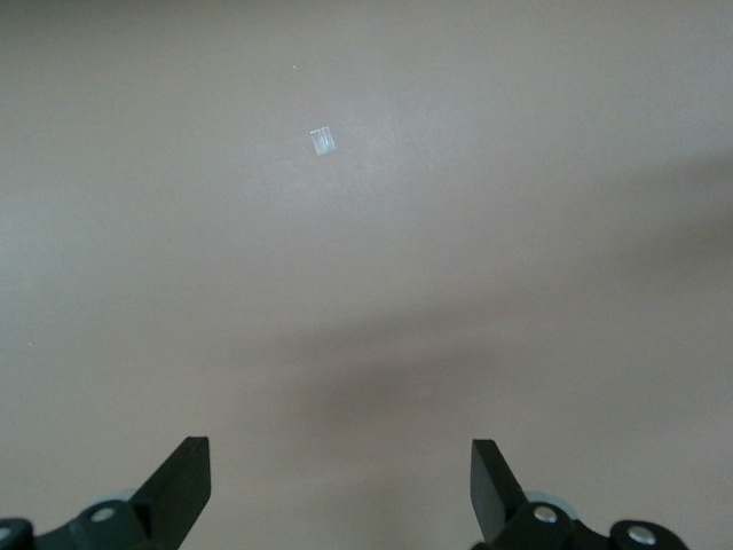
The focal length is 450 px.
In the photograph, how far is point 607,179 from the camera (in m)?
0.542

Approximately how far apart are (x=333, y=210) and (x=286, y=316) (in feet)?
0.496

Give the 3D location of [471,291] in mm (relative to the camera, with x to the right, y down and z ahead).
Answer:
(130, 15, 570)

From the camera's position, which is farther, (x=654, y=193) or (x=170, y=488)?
(x=654, y=193)

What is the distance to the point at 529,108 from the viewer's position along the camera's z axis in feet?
1.735

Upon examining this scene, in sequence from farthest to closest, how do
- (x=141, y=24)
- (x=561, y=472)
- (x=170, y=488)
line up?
(x=561, y=472), (x=141, y=24), (x=170, y=488)

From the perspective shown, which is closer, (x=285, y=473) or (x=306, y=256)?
(x=306, y=256)

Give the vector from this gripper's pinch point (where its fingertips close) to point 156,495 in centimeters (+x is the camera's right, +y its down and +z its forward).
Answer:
(-4.6, -0.6, -4.9)

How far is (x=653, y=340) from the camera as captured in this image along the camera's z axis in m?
0.577

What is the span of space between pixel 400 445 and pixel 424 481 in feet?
0.215

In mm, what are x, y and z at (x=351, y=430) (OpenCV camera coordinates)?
(-26, 206, 607)

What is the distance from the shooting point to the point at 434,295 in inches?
22.50

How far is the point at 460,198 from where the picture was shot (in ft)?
1.803

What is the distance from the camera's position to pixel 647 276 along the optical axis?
0.563 meters

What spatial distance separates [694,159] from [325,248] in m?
0.465

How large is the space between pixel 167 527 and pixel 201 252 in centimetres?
48.4

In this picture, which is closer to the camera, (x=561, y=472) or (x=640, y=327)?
(x=640, y=327)

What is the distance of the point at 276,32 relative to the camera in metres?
0.519

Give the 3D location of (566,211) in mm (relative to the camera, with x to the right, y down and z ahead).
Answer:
(244, -85, 550)

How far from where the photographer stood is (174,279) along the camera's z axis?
0.574 metres

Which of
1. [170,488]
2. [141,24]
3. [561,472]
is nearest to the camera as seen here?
[170,488]

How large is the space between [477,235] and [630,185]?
197 mm

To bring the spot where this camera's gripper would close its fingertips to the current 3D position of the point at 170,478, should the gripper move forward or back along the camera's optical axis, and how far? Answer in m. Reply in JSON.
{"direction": "back", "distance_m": 0.042}

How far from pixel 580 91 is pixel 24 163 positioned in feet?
2.255

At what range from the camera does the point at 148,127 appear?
54.0cm

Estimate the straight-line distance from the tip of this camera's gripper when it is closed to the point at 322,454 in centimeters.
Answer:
48.7

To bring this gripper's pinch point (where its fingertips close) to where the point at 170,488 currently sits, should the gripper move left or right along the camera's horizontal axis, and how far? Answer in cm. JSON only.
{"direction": "left", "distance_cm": 4.5}
